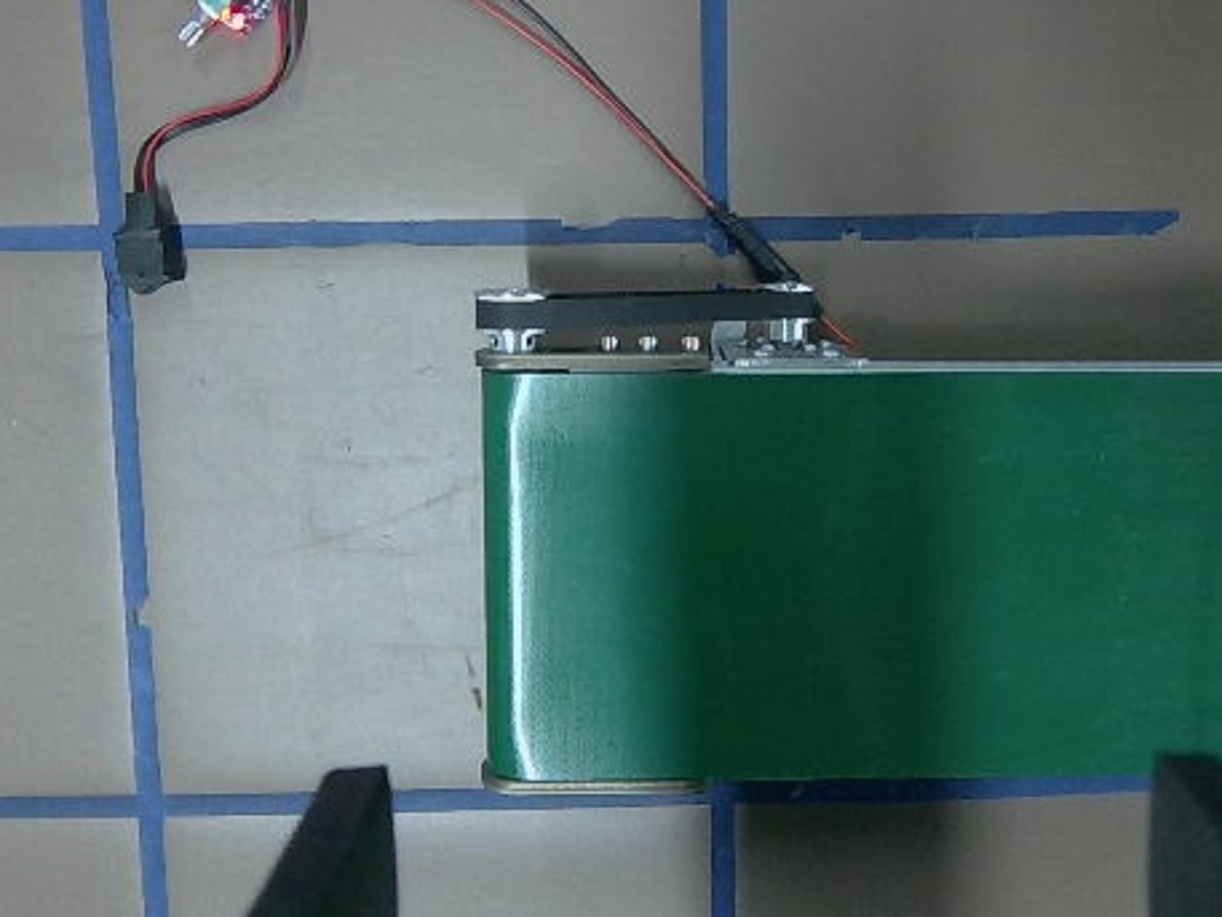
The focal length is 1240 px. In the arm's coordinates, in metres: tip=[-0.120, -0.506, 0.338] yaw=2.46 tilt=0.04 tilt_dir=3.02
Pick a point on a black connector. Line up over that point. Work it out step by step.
Black connector: pixel (151, 239)
Spot straight below the gripper: (679, 441)
Offset right in the image ≈ -0.198 m
Offset up in the image ≈ 0.074 m
Image right, in the arm's axes = (cos(yaw), sin(yaw)) = (cos(2.46), sin(2.46)) = (-0.777, 0.630)
Image up, in the arm's axes = (-sin(yaw), cos(yaw)) = (-0.630, -0.777)
Move = offset right × image right + offset up × image up = -0.198 × (-0.777, 0.630) + 0.074 × (-0.630, -0.777) = (0.107, -0.182) m
Target = tip + move = (-0.120, -0.506) + (0.107, -0.182) = (-0.013, -0.688) m
Distance to move = √(0.107² + (-0.182)²) = 0.211 m
Lined up to begin with (within 0.02 m)? 0.211 ≥ 0.02, so no
